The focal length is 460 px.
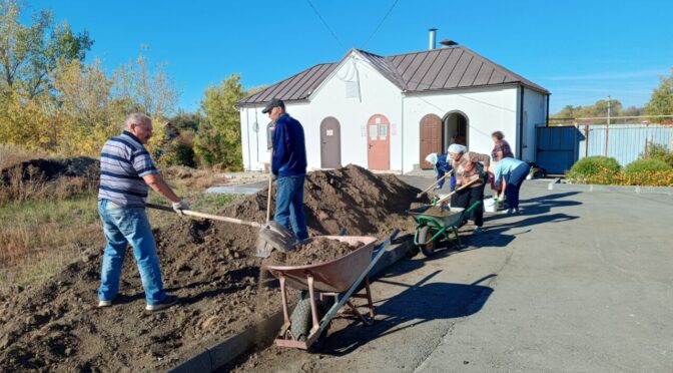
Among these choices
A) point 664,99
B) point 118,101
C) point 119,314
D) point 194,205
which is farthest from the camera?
point 664,99

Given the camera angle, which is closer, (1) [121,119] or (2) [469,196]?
(2) [469,196]

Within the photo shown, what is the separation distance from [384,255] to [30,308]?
13.6 ft

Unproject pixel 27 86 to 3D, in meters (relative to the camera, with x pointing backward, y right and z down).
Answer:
(-33.50, -22.58, -7.28)

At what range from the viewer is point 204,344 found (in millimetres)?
3729

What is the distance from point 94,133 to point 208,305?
16626 mm

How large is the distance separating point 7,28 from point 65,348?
3390cm

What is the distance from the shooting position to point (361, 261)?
13.9 ft

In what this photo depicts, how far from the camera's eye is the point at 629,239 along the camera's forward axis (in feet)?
25.8

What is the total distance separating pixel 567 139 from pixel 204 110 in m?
25.0

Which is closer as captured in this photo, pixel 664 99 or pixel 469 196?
pixel 469 196

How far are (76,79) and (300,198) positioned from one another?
19.6 m

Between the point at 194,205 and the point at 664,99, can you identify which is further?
the point at 664,99

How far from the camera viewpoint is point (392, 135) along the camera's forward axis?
63.6ft

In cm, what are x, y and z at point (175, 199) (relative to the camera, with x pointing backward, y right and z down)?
(-426, -149, 12)

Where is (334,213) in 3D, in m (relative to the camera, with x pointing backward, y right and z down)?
(-8.12, -0.03, 0.47)

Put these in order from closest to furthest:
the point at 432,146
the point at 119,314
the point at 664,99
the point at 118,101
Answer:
1. the point at 119,314
2. the point at 432,146
3. the point at 118,101
4. the point at 664,99

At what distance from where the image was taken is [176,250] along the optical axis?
573cm

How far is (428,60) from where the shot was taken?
20406mm

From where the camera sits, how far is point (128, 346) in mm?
3732

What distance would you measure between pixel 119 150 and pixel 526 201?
1065 centimetres

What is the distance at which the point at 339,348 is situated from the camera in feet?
13.4

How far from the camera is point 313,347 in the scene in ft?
13.3
